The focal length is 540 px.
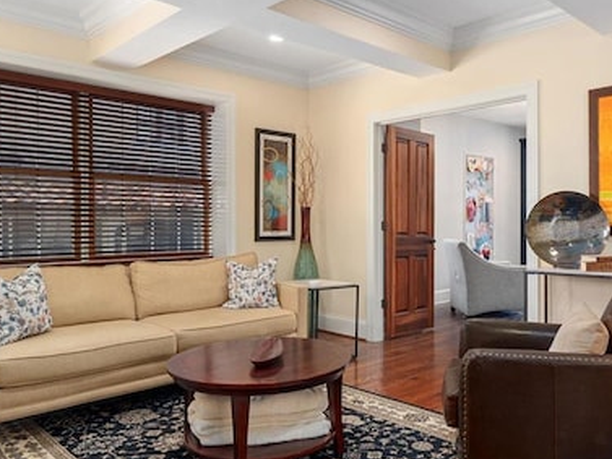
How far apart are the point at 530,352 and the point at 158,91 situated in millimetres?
3853

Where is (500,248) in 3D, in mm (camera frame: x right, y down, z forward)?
(2980, 298, 8006)

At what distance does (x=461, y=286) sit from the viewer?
6012 millimetres

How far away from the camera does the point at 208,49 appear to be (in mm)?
4884

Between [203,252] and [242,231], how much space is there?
1.32 ft

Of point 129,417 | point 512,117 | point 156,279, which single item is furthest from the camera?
point 512,117

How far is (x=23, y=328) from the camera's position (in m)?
3.27

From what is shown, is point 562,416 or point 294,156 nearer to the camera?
point 562,416

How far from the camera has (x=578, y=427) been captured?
1.82m

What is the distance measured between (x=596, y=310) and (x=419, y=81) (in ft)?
7.83

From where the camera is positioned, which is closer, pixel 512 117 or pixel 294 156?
pixel 294 156

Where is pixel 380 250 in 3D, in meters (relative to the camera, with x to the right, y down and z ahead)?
(0.72, 0.20, 5.14)

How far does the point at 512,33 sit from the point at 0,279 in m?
3.79

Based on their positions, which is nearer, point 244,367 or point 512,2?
point 244,367

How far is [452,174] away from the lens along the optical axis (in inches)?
282

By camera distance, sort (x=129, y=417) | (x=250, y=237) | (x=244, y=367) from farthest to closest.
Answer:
(x=250, y=237) > (x=129, y=417) > (x=244, y=367)

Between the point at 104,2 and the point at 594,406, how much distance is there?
386 centimetres

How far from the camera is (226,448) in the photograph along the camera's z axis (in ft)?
8.11

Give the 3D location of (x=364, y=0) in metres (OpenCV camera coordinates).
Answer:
(0.41, -1.57, 3.70)

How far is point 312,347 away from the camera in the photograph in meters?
2.91

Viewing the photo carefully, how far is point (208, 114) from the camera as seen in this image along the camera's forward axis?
5138 mm

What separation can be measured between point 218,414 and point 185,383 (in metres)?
0.24

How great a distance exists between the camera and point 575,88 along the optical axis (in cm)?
359
